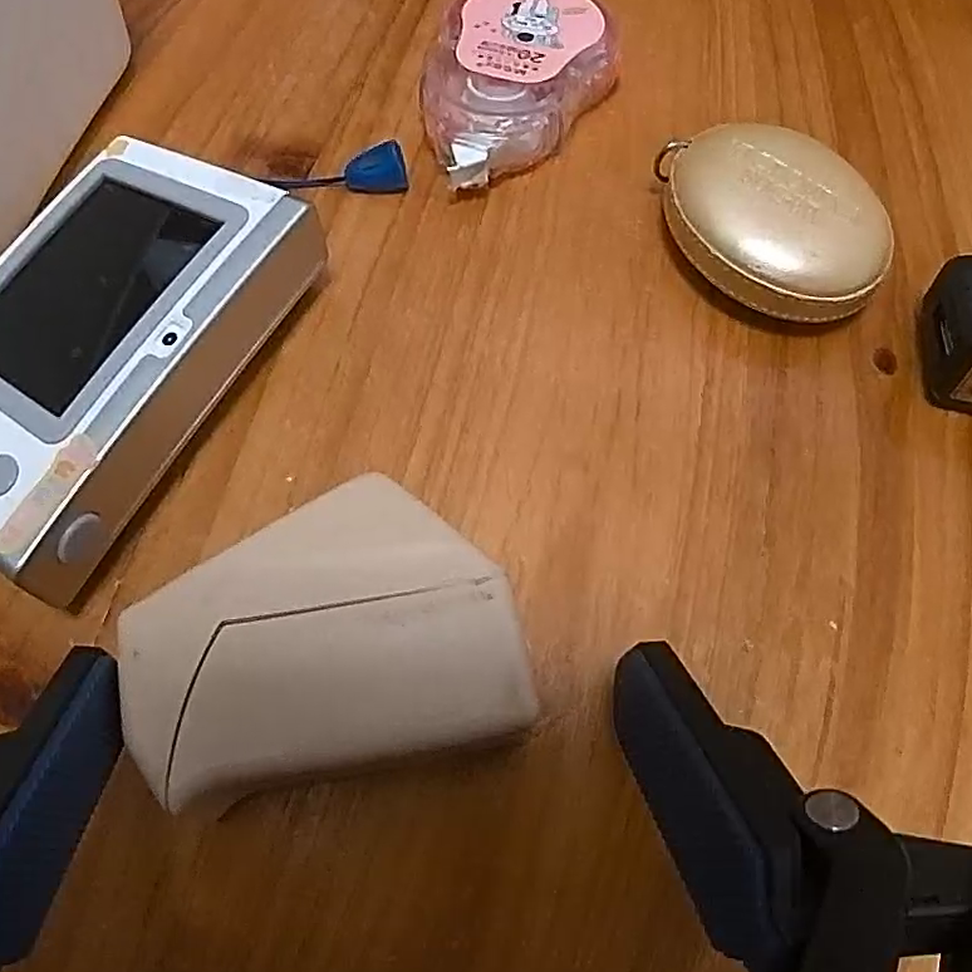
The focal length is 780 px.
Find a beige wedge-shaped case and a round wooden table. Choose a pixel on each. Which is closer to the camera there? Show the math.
Beige wedge-shaped case: at (325, 643), depth ≈ 11.0 cm
Round wooden table: at (614, 91), depth ≈ 18.9 cm
Compare the depths: 11.0 < 18.9
Closer to the camera: beige wedge-shaped case
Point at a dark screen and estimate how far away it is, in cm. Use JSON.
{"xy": [99, 342], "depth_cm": 13.7}
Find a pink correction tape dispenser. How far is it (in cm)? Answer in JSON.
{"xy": [520, 65], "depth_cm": 17.2}
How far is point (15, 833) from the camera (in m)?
0.07
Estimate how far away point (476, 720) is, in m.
0.10
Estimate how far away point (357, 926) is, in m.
0.11
